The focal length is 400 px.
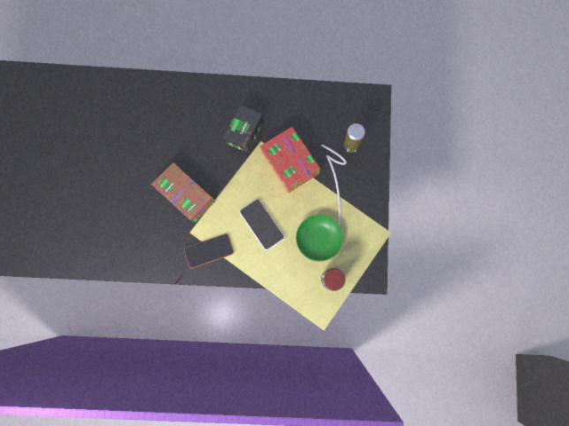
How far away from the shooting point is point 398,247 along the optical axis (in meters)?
2.234

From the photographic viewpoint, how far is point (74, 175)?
54.59 inches

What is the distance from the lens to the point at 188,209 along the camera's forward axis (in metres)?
1.289

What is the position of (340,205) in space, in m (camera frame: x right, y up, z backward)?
(0.184, 0.025, -1.324)

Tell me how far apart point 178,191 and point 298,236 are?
0.402m

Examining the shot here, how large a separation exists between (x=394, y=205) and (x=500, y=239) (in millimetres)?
632

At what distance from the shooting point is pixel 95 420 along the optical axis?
85.35 inches

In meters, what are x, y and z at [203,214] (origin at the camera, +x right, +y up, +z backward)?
(-0.263, -0.005, -1.344)

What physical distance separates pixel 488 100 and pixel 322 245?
1709 millimetres

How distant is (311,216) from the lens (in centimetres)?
129.5

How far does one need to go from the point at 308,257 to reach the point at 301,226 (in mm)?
102

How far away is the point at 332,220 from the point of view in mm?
1295

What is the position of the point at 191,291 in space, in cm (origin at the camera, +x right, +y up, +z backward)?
(-50.2, -42.8, -225.0)

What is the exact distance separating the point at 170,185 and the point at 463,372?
1816 mm

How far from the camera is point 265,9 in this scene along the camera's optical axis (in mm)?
2504

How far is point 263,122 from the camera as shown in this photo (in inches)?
54.51

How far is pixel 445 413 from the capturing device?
2.083 meters

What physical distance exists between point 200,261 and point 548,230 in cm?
199.6
